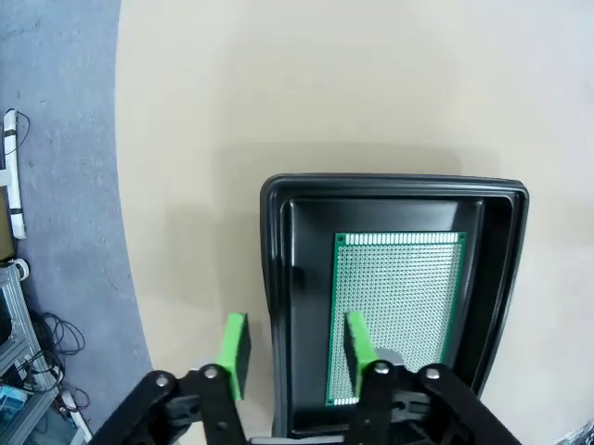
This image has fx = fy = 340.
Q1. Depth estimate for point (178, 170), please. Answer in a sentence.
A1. The camera depth at point (178, 170) is 6.4 inches.

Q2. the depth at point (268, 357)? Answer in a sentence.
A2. In this image, the depth of point (268, 357) is roughly 7.6 inches.

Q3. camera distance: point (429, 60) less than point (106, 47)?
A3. Yep.

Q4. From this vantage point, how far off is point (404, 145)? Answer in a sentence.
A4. In this image, the depth of point (404, 145) is roughly 6.7 inches.

